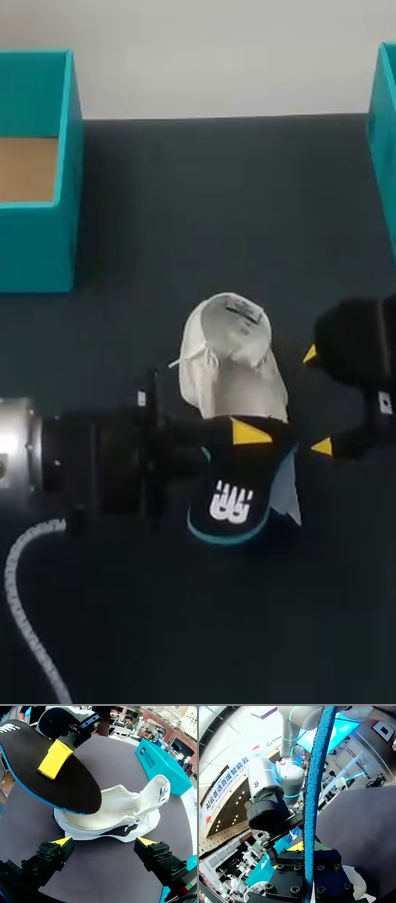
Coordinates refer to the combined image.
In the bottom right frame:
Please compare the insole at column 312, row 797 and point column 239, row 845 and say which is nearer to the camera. insole at column 312, row 797
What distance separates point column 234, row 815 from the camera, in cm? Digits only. 638.8
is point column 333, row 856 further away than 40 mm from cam yep
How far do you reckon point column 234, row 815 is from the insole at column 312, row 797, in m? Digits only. 8.208
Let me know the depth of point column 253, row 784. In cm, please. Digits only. 23.6
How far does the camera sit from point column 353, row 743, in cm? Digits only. 220.7
